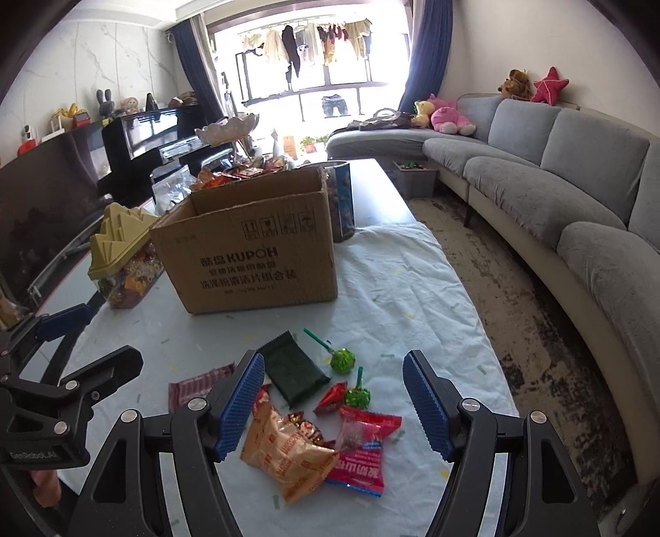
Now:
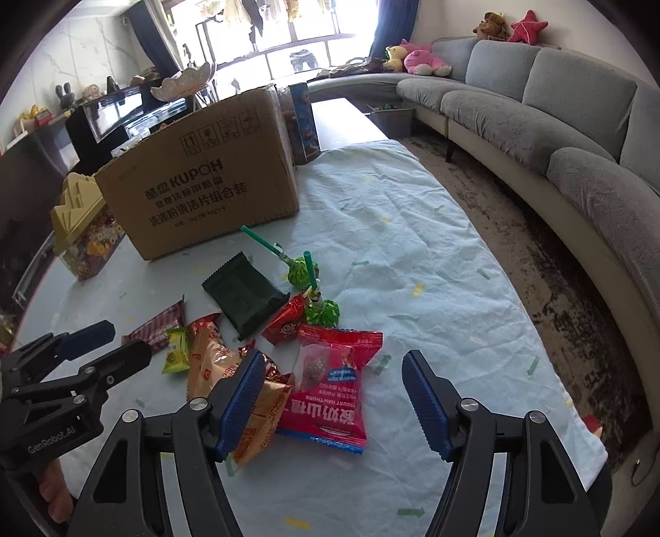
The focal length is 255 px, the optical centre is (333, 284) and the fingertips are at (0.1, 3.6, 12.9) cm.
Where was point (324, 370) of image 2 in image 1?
[360, 442]
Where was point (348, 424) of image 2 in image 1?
[373, 477]
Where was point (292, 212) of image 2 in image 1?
[332, 297]
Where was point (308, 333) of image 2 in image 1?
[347, 411]
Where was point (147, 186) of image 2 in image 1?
[203, 255]
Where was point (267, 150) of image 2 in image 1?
[319, 248]
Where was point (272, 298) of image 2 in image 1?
[317, 379]
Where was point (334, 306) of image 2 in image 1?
[367, 393]
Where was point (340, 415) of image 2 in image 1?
[369, 471]
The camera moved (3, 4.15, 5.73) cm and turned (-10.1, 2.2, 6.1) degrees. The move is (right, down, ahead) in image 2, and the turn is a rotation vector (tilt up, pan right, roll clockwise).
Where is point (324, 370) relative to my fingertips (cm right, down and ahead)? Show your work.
Match in image 1: (360, 442)
Lens distortion: too large to triangulate
Depth by eye ~ 13.3 cm
Right of the camera ~ -0.5 cm
Down from the camera ~ 4.7 cm
Offset = (right, down, depth) - fingertips = (-0.5, 4.7, 13.3) - (0.1, 3.6, 12.9) = (-0.6, 1.1, 0.4) cm
Between the fingers? maybe
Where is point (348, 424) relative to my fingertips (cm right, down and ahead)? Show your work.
Match in image 1: (373, 477)
Lens distortion: too large to triangulate
Depth by eye ~ 11.8 cm
Right of the camera ~ 0.8 cm
Down from the camera ~ 7.3 cm
Offset = (right, down, depth) - fingertips = (0.8, 7.3, 11.8) - (0.1, 3.6, 12.9) = (0.7, 3.7, -1.1) cm
Between the fingers? no
